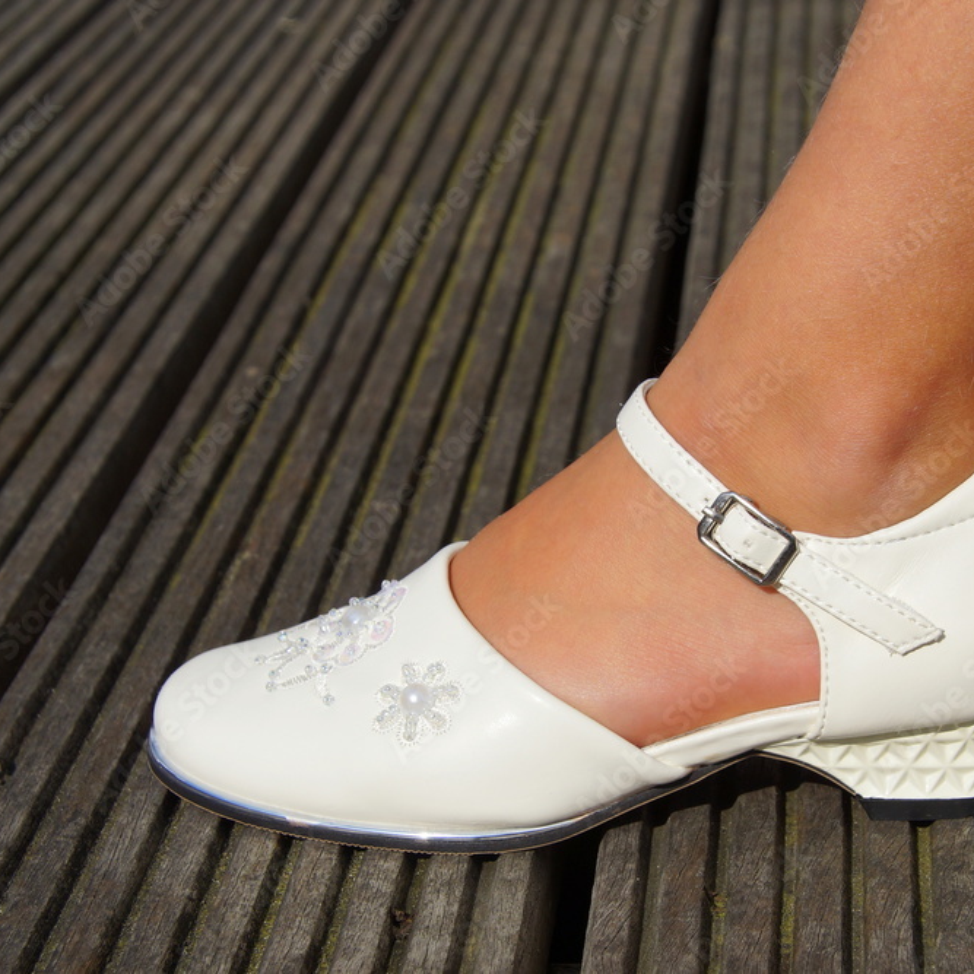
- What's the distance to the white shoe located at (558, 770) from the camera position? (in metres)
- 0.340 m
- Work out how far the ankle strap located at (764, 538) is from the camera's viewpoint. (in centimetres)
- 32.4 cm
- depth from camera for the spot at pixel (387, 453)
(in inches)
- 18.2 in
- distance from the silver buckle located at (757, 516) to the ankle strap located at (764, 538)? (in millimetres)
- 5 mm
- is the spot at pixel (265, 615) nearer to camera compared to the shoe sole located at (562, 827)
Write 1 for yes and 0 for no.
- 0
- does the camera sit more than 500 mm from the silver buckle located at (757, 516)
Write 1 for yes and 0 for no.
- 0
